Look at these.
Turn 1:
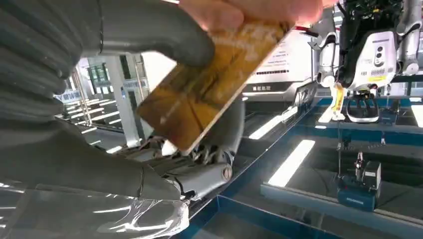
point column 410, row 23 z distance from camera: 4.8 feet.
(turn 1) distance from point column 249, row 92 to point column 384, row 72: 20.5 feet.
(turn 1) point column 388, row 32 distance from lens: 4.5 feet.
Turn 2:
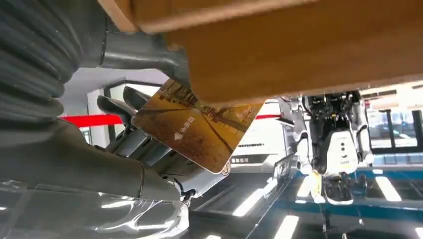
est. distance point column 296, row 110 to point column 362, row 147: 2.2 feet.
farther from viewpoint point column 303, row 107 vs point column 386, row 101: Point column 386, row 101.
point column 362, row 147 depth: 6.3 feet.
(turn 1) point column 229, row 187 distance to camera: 8.0 feet.
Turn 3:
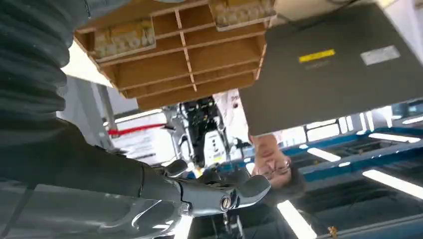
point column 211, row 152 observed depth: 7.4 feet.
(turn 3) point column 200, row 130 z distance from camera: 7.6 feet.
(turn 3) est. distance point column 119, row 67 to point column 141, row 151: 24.5 feet.
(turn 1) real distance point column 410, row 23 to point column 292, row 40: 17.2 feet.
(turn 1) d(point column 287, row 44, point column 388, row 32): 17.8 feet.
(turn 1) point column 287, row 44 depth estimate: 21.0 feet.
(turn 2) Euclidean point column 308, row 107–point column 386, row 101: 9.9 feet.
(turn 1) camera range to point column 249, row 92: 25.1 feet.
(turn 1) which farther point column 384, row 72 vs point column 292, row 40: Point column 292, row 40.
